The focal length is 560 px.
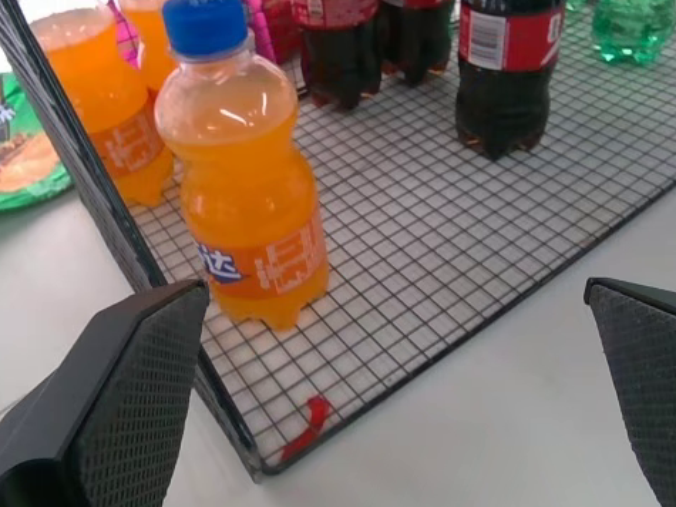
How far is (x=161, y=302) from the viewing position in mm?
88

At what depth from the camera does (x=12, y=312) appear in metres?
0.32

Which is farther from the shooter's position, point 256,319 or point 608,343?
point 256,319

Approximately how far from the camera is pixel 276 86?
8.49 inches

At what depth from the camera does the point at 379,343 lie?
0.28 m

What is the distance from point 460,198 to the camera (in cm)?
35.1

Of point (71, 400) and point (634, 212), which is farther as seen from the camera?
point (634, 212)

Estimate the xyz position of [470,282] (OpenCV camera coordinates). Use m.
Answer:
(0.071, 0.016, 0.301)

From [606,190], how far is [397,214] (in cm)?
12.9

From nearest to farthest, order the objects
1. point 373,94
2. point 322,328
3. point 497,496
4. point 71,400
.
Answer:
point 71,400 → point 497,496 → point 322,328 → point 373,94

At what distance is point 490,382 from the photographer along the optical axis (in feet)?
0.84

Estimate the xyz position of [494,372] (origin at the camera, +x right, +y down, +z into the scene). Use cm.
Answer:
(7.3, 5.6, 26.1)

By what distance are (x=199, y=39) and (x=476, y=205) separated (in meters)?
0.21

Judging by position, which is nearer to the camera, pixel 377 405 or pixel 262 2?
pixel 377 405

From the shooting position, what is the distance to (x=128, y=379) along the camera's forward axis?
71 mm

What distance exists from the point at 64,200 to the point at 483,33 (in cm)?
29.9

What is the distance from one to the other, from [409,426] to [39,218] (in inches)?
11.43

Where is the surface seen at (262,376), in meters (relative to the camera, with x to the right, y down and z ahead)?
(-0.038, 0.061, 0.276)

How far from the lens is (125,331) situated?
0.08m

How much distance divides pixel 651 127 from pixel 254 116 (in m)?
0.30

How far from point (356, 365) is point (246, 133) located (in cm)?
12.6

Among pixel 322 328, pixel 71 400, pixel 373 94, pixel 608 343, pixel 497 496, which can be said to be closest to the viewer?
pixel 71 400

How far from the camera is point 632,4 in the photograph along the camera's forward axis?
1.291 ft
